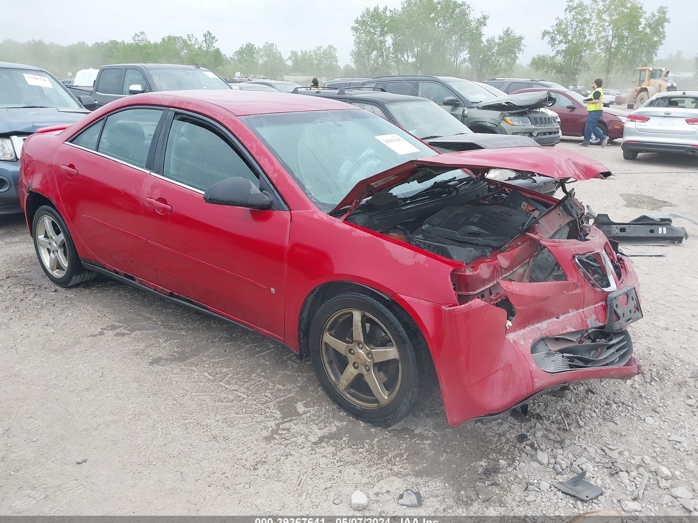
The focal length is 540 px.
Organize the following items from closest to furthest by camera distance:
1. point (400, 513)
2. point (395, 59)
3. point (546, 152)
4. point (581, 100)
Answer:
point (400, 513), point (546, 152), point (581, 100), point (395, 59)

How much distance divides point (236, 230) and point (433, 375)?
1.41m

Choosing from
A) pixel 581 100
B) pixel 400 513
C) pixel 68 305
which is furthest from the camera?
pixel 581 100

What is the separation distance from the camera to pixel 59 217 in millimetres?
4439

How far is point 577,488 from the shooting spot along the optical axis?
2460 mm

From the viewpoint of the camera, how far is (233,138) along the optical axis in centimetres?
329

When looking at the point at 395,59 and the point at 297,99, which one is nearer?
the point at 297,99

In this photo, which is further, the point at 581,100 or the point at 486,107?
the point at 581,100

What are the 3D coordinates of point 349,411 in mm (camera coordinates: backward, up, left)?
(-2962, -827, -3)

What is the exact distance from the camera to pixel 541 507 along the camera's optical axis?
2366 mm

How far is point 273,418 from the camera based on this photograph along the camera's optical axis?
118 inches

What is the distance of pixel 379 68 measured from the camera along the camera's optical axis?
217ft

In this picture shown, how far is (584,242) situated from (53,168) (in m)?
3.98

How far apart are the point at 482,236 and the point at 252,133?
1.49m

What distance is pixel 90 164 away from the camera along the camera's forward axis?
13.3 ft

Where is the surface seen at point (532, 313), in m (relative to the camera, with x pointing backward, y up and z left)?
(-2.69, -0.26, -0.92)

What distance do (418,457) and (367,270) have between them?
0.97 meters

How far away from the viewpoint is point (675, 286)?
4851 millimetres

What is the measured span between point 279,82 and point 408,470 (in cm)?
1627

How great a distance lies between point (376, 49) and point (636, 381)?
6781 cm

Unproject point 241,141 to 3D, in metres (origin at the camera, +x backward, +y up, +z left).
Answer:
(-3.24, 0.72, 0.64)

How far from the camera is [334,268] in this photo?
2.80 meters

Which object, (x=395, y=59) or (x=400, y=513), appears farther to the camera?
(x=395, y=59)
